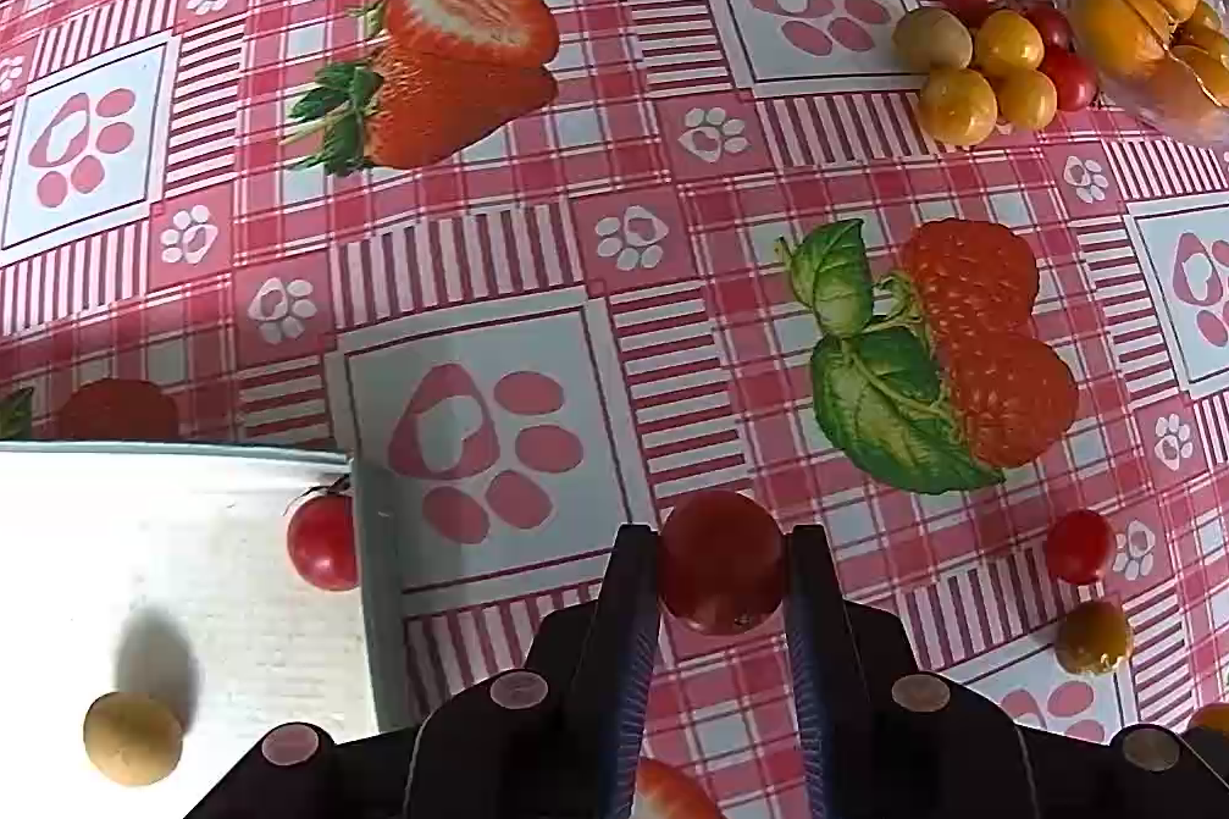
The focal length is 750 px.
If they were matching objects, which would take up fewer pixels in this wrist-camera shot, the pale fruit at (929, 36) or the red tomato at (718, 542)?
the pale fruit
Suppose a sound pulse were emitted from the camera. Which would it hit sooner, the pale fruit at (929, 36) or the red tomato at (718, 542)?
the red tomato
